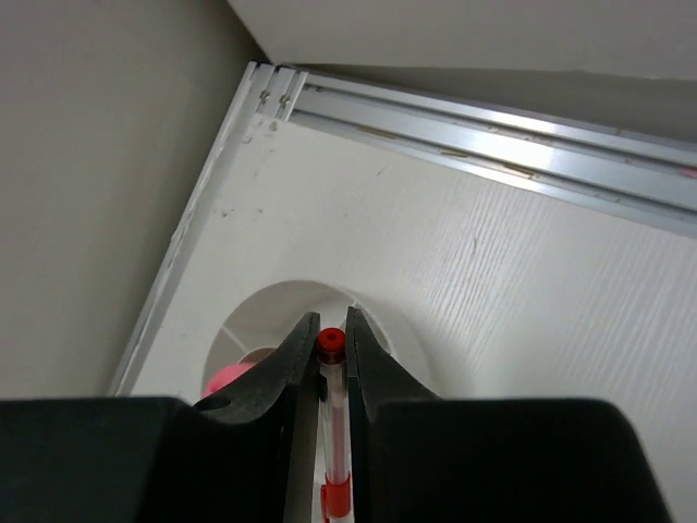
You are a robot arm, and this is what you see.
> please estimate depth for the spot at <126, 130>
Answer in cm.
41.6 centimetres
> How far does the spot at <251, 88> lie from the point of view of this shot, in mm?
483 millimetres
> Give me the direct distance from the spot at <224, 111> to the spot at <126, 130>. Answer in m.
0.128 metres
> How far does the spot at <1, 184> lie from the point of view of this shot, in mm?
341 millimetres
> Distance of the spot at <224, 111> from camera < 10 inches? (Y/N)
N
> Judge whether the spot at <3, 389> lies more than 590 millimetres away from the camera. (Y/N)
N
